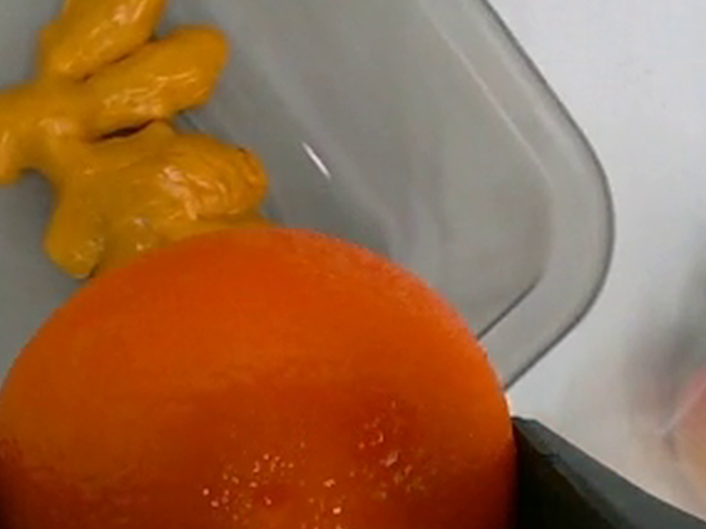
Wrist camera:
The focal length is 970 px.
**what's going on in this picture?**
a round orange object is up close in front of a clear grayish tray that holds a lumpy yellow piece shaped like ginger root, all over a white surface.

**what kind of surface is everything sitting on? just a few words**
a plain white surface

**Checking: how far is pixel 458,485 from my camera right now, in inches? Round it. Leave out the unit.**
5

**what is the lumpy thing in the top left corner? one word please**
ginger

